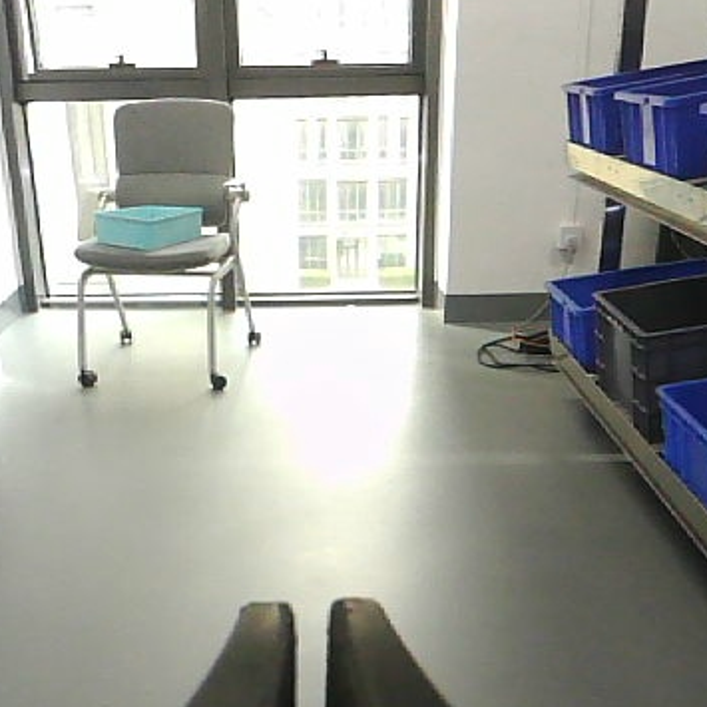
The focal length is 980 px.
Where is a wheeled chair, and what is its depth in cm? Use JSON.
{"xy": [168, 182], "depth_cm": 345.1}
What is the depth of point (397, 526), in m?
2.24
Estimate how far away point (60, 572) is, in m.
2.09
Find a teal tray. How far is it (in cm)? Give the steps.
Pixel: (148, 226)
Edges: (94, 228), (202, 228)
Size in pixels = 202 - 94 = 108 px
Physical size: about 34.8 cm
Distance = focal length * physical size / size in pixels = 980 * 34.8 / 108 = 315.8 cm
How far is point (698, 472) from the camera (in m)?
1.79
